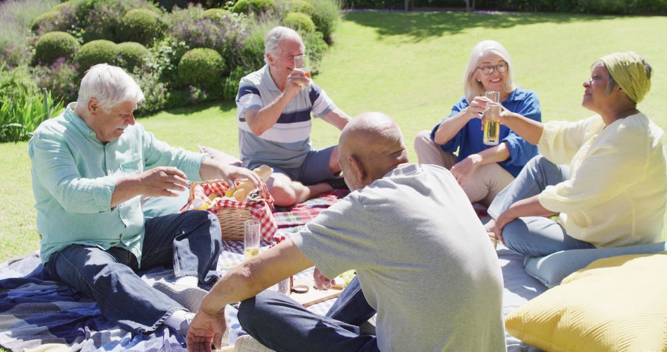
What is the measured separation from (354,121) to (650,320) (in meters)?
1.78

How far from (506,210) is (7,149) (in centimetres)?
684

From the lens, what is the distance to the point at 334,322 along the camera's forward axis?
2.98m

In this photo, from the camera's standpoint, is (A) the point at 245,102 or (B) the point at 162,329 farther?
(A) the point at 245,102

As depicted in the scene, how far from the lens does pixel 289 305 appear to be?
9.45 ft

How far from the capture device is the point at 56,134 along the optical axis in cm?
388

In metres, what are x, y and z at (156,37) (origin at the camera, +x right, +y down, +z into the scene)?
(-3.74, -2.93, 13.57)

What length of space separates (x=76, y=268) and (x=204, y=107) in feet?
27.4

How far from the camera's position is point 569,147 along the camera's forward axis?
463cm

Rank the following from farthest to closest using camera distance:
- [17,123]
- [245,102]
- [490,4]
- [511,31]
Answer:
1. [490,4]
2. [511,31]
3. [17,123]
4. [245,102]

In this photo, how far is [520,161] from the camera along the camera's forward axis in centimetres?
558

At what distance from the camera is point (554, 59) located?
44.6 ft

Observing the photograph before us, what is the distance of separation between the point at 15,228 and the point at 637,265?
4.96m

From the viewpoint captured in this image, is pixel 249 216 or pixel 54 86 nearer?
pixel 249 216

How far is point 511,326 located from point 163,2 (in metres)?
15.0

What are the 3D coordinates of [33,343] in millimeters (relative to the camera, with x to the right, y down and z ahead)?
(-1679, 937, 3582)

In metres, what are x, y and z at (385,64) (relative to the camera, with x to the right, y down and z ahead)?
(1.18, -2.52, 14.52)

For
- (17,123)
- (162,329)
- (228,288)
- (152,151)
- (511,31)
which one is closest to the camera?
(228,288)

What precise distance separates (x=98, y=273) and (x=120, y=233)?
38cm

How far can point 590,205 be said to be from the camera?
4004 millimetres

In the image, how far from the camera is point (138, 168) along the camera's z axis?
4.37m

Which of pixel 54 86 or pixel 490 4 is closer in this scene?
pixel 54 86

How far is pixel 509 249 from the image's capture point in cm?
487
